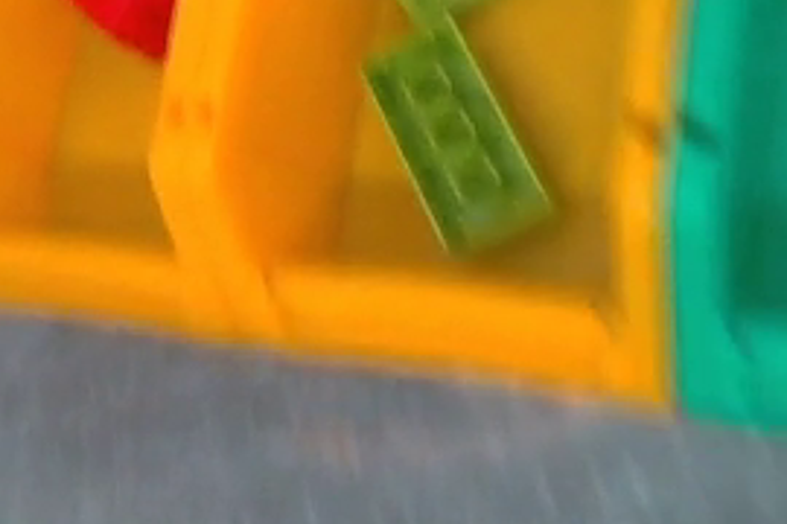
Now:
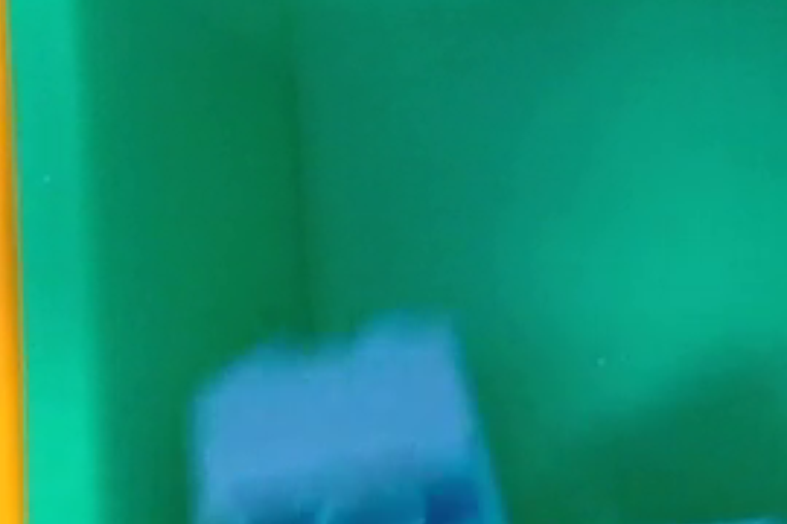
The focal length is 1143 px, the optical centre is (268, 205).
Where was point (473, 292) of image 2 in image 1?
out of view
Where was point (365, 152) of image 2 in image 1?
out of view
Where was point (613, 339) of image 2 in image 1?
out of view
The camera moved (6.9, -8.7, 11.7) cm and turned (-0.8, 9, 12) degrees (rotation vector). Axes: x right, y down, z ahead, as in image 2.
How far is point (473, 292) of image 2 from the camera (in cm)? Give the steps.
Match in image 1: out of view, so can't triangulate
Depth ≈ 19.2 cm
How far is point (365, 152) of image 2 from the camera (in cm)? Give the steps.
Match in image 1: out of view, so can't triangulate
Depth ≈ 20.2 cm
